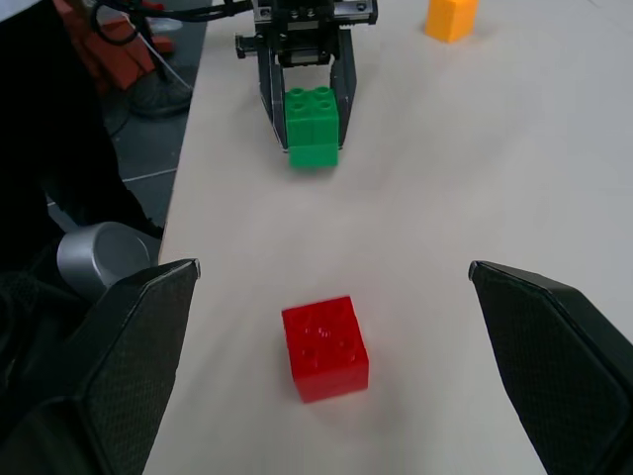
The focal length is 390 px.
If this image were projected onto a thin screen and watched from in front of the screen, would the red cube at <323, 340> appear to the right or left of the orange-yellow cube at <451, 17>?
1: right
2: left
2
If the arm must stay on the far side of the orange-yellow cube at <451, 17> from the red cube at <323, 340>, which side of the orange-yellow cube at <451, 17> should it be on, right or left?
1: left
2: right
2
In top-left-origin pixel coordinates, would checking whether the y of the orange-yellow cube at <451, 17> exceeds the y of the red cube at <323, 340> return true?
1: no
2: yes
1
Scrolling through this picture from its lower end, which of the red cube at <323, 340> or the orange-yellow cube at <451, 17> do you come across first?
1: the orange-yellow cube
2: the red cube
2
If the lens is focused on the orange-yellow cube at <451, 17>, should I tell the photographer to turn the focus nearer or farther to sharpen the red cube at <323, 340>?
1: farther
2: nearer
2
